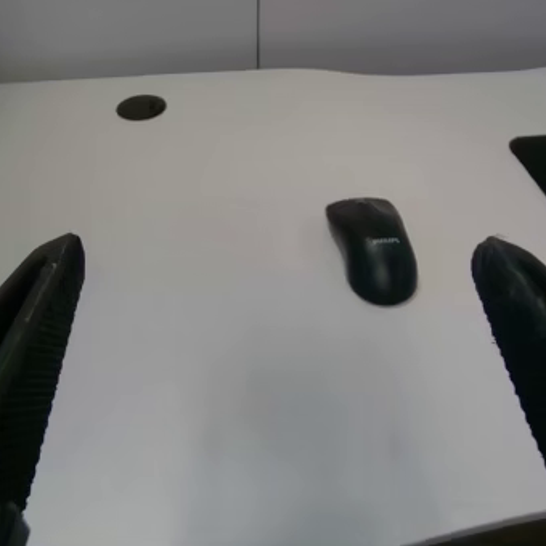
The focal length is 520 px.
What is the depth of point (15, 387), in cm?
8.3
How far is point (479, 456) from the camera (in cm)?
31.5
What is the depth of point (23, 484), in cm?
8.6
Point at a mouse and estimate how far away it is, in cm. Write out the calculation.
Pixel: (365, 222)
Edge pixels: (346, 260), (407, 239)
Size in the image = sqrt((407 - 346)^2 + (260 - 239)^2) = 65 px
Physical size ≈ 4.9 cm
Depth = focal length * physical size / size in the image = 520 * 4.9 / 65 = 39.2 cm
